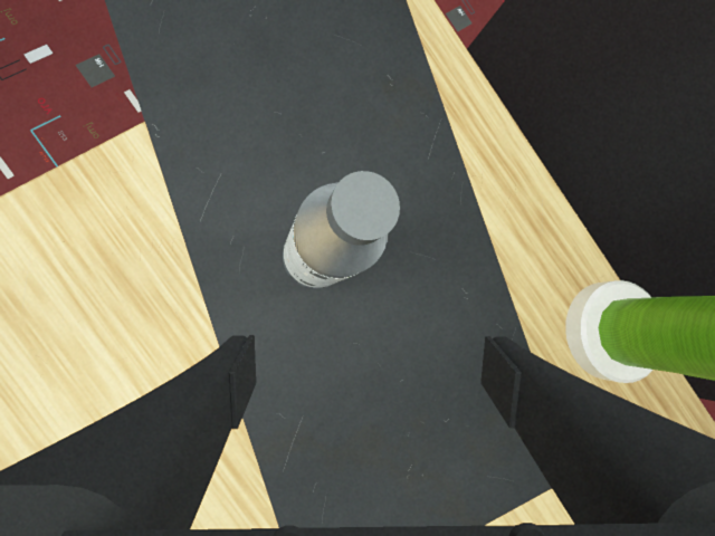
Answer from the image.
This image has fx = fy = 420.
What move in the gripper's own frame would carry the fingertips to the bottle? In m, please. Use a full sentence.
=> Seen from the gripper's frame, the fingertips reach the bottle by moving 0.005 m to the left, 0.042 m up and 0.045 m forward.
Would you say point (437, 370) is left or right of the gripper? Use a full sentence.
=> In this image, point (437, 370) sits on the gripper's right.
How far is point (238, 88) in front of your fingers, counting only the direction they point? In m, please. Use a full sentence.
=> Measured along the approach axis, the fingertips are short of point (238, 88) by 0.231 m.
